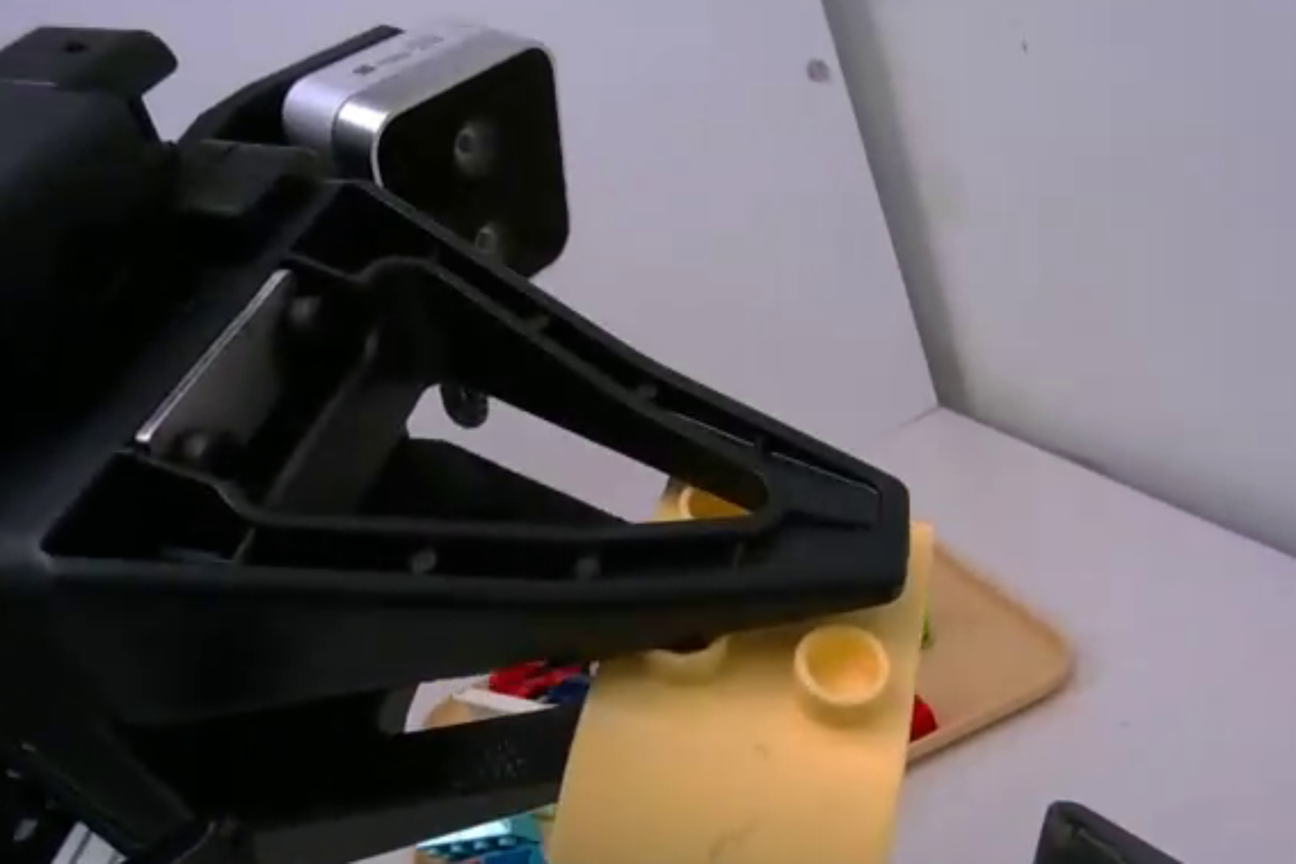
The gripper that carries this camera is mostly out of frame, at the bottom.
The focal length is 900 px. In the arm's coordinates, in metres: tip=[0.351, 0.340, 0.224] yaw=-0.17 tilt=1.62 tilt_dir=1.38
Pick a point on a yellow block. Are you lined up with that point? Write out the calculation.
Yellow block: at (746, 785)
Going straight down, the gripper lands at: (644, 860)
Gap right in the picture ≈ 0.014 m
Gap up in the picture ≈ -0.004 m
Picture right, in the arm's axes = (cos(yaw), sin(yaw)) = (cos(-0.17), sin(-0.17)) = (0.986, -0.169)
Picture up, in the arm's axes = (-sin(yaw), cos(yaw)) = (0.169, 0.986)
Move = gap right · picture right + gap up · picture up = 0.014 · (0.986, -0.169) + (-0.004) · (0.169, 0.986) = (0.013, -0.006) m
New position = tip + move = (0.351, 0.340) + (0.013, -0.006) = (0.364, 0.334) m
Length of the move = √(0.013² + (-0.006)²) = 0.014 m
Lined up (within 0.02 m)? 0.014 < 0.02, so yes
